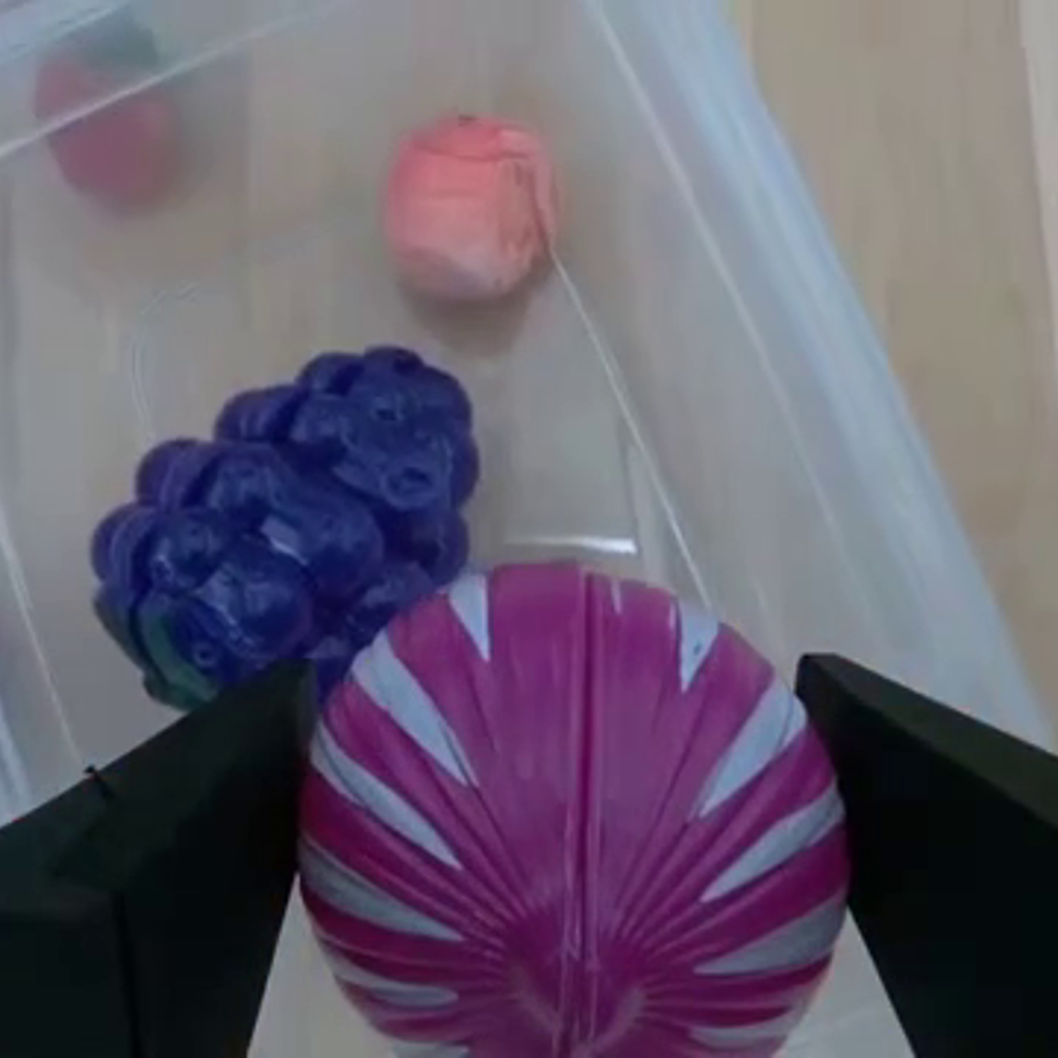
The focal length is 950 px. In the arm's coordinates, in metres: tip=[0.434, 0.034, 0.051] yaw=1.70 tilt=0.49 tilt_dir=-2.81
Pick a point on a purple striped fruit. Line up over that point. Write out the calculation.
Purple striped fruit: at (568, 809)
Where the gripper would land: (555, 695)
Gap right in the image ≈ 0.002 m
Gap up in the image ≈ -0.008 m
Image right, in the arm's axes = (cos(yaw), sin(yaw)) = (cos(1.70), sin(1.70)) = (-0.129, 0.992)
Image up, in the arm's axes = (-sin(yaw), cos(yaw)) = (-0.992, -0.129)
Move = gap right · image right + gap up · image up = 0.002 · (-0.129, 0.992) + (-0.008) · (-0.992, -0.129) = (0.008, 0.003) m
New position = tip + move = (0.434, 0.034) + (0.008, 0.003) = (0.442, 0.037) m
Distance to move = √(0.008² + 0.003²) = 0.009 m
Lined up to begin with (within 0.02 m)? 0.009 < 0.02, so yes
